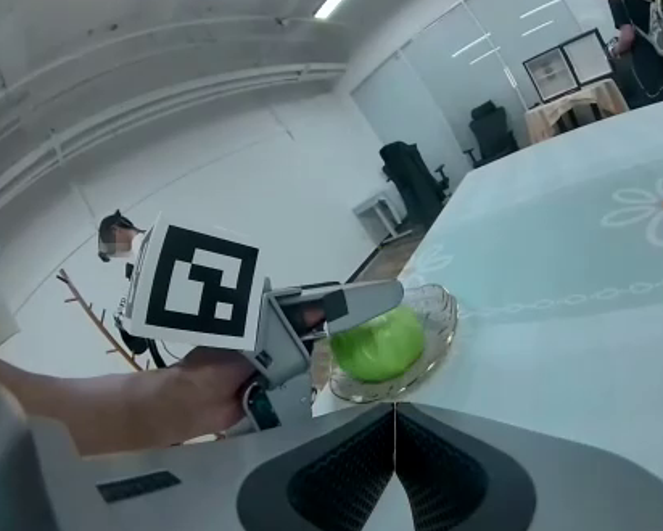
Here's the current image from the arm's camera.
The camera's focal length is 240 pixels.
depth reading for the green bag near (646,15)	Not visible.
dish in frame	True.
